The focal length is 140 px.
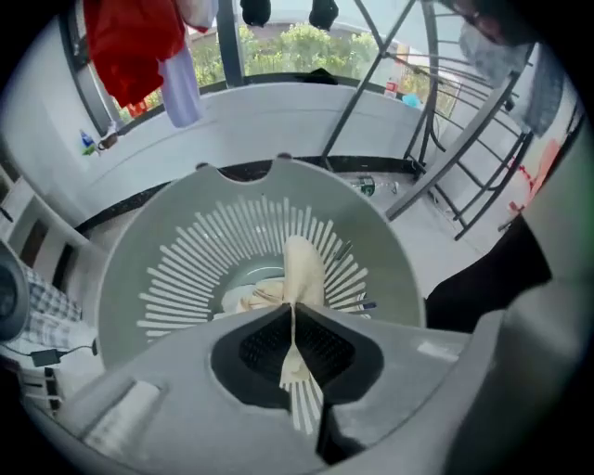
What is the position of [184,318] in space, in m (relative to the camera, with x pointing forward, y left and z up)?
(0.204, 0.206, -0.157)

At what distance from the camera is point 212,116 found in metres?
0.367

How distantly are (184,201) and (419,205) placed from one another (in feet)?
3.000

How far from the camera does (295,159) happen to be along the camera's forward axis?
0.577 meters

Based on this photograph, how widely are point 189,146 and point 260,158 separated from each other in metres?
0.302

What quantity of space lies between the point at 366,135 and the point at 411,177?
42.7 centimetres

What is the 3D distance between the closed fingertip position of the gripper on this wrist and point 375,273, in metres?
0.095

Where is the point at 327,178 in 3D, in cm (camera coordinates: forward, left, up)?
(15.4, -4.0, 6.7)

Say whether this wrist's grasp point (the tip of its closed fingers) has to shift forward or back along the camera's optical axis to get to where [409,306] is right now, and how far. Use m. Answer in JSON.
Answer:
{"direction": "back", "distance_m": 0.021}

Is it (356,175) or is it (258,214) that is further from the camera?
(356,175)

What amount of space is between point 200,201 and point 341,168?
2.154 ft

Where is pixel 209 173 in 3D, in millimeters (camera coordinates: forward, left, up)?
(179, 123, 93)

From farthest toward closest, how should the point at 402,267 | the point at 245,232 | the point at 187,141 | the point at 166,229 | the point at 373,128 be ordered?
the point at 373,128
the point at 187,141
the point at 245,232
the point at 166,229
the point at 402,267

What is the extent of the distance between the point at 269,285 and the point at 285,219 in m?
0.180

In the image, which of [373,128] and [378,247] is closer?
[378,247]

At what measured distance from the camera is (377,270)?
14.1cm

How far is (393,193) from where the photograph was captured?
56.8cm

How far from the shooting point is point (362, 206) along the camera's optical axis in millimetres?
134

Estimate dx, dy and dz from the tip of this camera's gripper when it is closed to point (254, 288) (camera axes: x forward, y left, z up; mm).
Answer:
(258, 113, -90)

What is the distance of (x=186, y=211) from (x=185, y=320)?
205 millimetres

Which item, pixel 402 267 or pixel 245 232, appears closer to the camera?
pixel 402 267

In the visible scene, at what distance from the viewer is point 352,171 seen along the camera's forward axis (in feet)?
2.165

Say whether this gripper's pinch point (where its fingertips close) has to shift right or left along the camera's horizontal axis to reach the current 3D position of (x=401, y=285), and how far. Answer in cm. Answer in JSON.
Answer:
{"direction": "right", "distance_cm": 8.9}

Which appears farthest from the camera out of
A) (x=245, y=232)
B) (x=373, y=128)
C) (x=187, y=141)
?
(x=373, y=128)

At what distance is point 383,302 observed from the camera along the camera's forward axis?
12.6cm

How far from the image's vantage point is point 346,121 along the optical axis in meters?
0.451

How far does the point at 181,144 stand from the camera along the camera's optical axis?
16.29 inches
